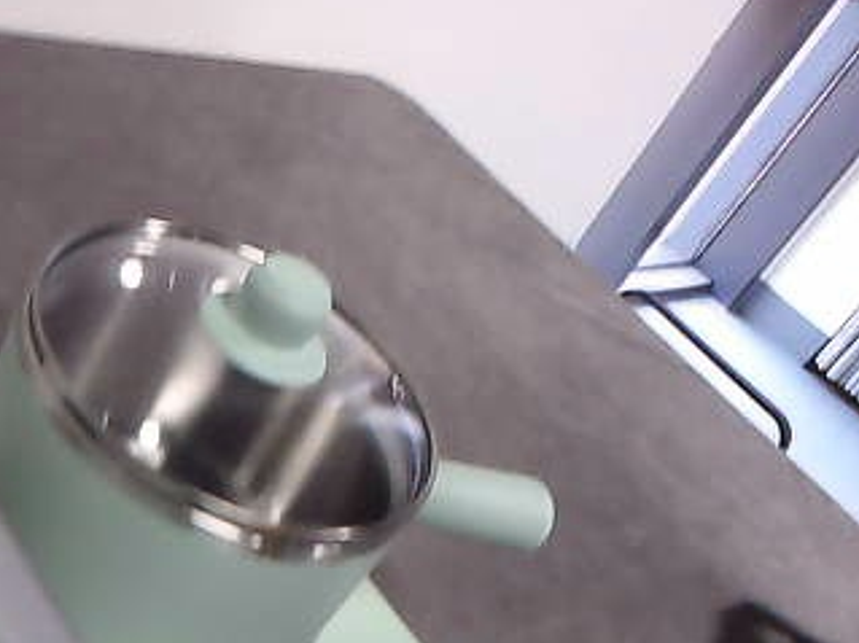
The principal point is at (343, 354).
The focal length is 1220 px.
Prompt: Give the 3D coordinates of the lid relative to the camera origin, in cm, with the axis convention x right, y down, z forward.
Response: (-4.8, 0.0, 40.9)

